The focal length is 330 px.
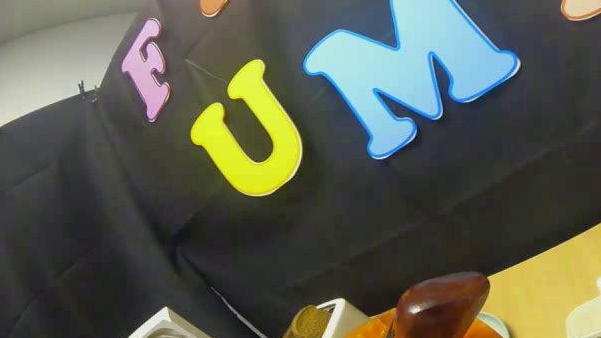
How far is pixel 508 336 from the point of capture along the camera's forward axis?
13.81 inches

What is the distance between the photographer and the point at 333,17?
601 millimetres

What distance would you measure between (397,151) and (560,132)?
1.059 feet

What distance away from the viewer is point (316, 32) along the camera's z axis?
628 millimetres

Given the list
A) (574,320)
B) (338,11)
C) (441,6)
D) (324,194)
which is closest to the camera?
(574,320)

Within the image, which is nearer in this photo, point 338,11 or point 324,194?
point 338,11

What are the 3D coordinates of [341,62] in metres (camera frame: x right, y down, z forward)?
(0.071, -0.244, 0.617)

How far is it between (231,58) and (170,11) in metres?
0.366

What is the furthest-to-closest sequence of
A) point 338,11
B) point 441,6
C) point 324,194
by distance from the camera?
point 324,194 → point 338,11 → point 441,6

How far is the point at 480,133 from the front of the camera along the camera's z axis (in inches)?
20.25

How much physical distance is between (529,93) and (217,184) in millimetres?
789

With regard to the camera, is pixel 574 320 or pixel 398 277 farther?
pixel 398 277

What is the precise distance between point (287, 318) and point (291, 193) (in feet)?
1.468

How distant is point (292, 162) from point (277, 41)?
31.4 cm

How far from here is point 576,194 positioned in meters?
0.438

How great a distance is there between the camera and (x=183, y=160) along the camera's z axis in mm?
898

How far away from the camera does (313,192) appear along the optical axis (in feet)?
2.429

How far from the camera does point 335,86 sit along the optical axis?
64.0cm

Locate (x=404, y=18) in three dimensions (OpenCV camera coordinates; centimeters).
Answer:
(17.4, -32.9, 52.7)

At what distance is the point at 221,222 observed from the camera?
2.916ft

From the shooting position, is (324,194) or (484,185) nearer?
(484,185)

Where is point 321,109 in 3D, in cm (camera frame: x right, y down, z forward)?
(4.0, -14.2, 67.1)

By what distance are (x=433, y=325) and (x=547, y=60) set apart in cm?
57.6
